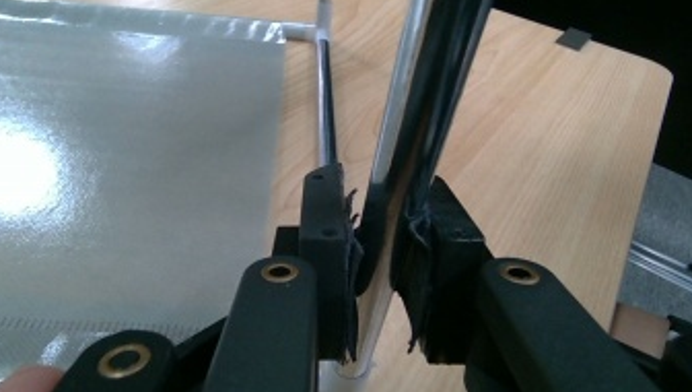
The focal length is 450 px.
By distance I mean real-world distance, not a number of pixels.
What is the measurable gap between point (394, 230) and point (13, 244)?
0.147 meters

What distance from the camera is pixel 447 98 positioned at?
7.2 centimetres

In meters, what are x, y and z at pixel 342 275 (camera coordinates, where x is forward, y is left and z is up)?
(0.079, 0.001, -0.014)

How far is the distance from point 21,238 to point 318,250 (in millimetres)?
138

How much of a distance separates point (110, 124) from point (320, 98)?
0.364 feet

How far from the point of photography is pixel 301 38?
1.054ft

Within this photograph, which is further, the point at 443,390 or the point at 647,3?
the point at 647,3

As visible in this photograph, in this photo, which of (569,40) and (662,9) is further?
(662,9)

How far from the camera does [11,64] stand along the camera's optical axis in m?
0.242

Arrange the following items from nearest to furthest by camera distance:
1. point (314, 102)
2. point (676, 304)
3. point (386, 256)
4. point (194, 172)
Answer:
point (386, 256) < point (194, 172) < point (314, 102) < point (676, 304)

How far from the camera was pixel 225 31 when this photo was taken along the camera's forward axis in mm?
313

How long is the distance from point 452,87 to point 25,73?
0.261 meters

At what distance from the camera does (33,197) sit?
0.173m

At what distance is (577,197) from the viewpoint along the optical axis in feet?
0.741

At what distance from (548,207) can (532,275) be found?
158 millimetres

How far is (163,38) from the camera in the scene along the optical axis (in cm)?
29.3

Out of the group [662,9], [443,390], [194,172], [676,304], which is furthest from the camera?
[676,304]

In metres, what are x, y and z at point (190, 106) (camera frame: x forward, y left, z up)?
(0.237, 0.084, 0.048)

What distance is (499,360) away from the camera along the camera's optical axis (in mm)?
70

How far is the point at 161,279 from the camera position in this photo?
0.154 meters

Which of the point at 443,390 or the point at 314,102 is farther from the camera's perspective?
the point at 314,102

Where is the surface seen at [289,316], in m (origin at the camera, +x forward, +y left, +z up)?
(0.064, 0.008, -0.017)

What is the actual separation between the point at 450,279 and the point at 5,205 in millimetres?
176
